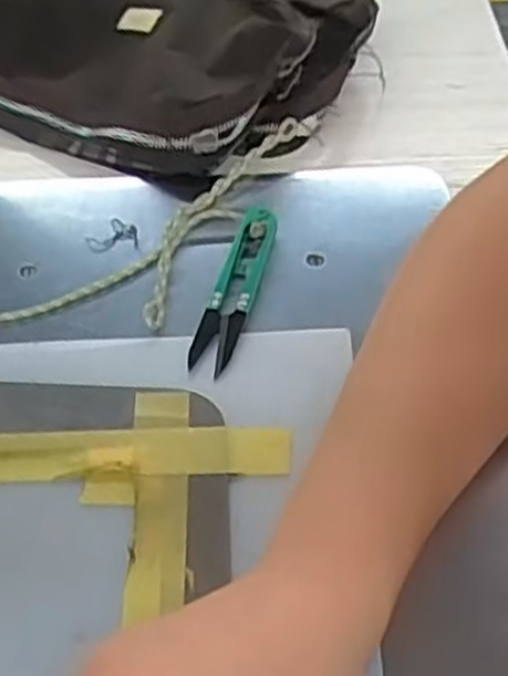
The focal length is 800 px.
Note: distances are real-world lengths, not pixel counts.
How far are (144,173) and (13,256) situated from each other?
0.297 ft

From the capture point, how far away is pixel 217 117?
46.5cm

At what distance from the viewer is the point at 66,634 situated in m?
0.29

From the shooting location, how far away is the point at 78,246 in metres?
0.44

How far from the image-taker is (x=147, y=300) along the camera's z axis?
15.89 inches

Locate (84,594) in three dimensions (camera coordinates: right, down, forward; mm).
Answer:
(-68, 102, 304)

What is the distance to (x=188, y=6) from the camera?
1.808ft

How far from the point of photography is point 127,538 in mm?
319

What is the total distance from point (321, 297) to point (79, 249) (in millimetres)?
130

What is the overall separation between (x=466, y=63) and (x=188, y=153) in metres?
0.22

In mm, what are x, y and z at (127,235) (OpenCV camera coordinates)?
(-67, -52, 445)

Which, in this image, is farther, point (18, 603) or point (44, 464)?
point (44, 464)

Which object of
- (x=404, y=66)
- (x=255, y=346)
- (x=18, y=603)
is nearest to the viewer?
(x=18, y=603)

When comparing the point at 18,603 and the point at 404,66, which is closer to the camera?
the point at 18,603

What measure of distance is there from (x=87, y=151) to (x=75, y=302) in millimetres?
125

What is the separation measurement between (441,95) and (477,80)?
0.084 ft

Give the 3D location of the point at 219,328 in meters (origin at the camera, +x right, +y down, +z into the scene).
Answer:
(-0.017, -0.003, 0.397)

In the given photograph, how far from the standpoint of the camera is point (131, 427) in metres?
0.35

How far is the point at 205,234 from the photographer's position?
441 millimetres

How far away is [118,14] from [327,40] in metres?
0.14

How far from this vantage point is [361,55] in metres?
0.52

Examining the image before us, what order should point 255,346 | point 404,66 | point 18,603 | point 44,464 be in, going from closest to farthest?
point 18,603
point 44,464
point 255,346
point 404,66

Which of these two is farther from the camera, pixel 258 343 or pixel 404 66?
pixel 404 66
